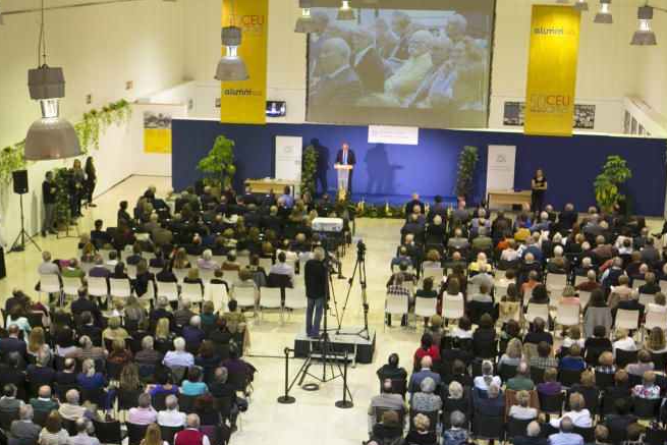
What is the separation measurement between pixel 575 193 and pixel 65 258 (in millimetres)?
13309

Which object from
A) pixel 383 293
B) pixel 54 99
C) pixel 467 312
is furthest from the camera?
pixel 383 293

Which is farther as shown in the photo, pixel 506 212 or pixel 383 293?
pixel 506 212

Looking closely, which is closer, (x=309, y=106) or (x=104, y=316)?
(x=104, y=316)

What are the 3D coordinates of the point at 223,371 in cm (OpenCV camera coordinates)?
(-131, 177, 1277)

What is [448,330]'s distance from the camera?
16.1 metres

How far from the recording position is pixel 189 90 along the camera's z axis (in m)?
34.4

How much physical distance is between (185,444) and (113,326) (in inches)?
143

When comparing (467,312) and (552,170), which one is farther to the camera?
(552,170)

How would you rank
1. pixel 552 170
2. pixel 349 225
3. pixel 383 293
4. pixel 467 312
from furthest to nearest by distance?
1. pixel 552 170
2. pixel 349 225
3. pixel 383 293
4. pixel 467 312

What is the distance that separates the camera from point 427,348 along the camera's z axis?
14.1m

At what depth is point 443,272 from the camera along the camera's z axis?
1917 centimetres

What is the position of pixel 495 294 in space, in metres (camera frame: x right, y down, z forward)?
(2.67, 1.19, 17.92)

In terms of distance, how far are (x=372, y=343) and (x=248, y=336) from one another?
1.86 metres

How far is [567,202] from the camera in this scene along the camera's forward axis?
28234mm

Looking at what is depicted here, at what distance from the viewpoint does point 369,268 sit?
851 inches

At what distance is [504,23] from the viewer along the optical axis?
107ft

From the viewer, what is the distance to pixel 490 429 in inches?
492

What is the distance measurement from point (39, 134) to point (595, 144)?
70.1 ft

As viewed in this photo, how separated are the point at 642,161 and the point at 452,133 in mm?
4801

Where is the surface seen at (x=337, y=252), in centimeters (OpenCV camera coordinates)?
(8, 57, 2072)

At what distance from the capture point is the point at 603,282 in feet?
59.2

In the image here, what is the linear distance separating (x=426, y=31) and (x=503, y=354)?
14995mm
